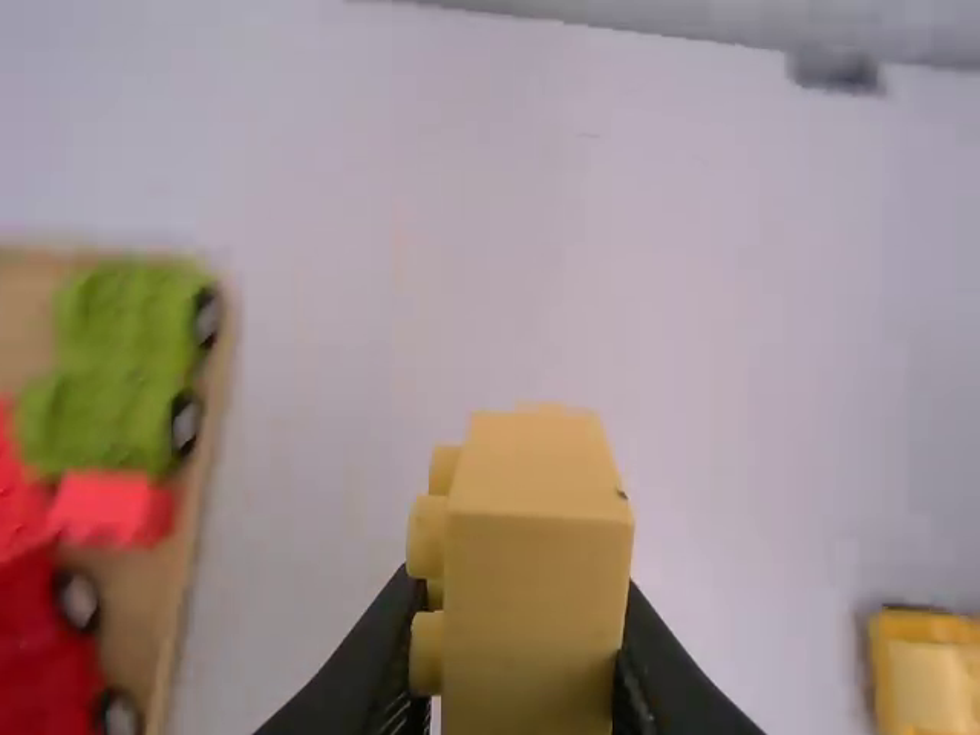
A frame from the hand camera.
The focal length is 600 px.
Does a 40 mm opening suffice to grasp the red block at <103, 509> across its width? -> yes
What's the camera's distance to the red block at <103, 509>, in millimeters? -> 220
